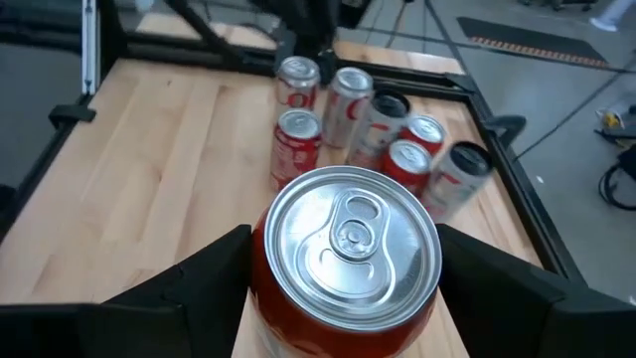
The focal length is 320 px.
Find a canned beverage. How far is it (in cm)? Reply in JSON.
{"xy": [352, 84], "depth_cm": 47.6}
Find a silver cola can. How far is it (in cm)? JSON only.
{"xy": [462, 172], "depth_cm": 36.0}
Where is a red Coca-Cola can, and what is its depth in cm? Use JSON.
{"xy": [296, 130], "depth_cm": 39.5}
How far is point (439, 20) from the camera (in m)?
3.06
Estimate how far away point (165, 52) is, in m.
0.62
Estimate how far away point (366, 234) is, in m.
0.10
